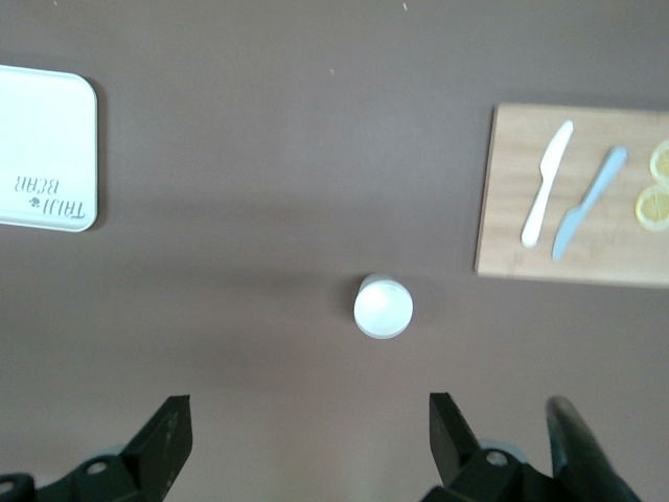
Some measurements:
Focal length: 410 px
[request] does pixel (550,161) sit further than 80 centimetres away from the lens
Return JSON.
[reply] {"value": false}
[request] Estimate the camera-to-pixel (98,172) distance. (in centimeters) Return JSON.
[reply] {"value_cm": 59}
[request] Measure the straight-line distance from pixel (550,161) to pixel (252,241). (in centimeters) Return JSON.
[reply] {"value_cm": 44}
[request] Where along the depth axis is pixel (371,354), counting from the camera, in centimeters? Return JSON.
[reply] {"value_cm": 64}
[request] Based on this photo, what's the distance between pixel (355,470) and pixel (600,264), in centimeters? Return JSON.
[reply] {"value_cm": 51}
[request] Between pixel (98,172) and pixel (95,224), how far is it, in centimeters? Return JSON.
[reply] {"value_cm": 8}
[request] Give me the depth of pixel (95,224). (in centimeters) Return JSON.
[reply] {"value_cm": 60}
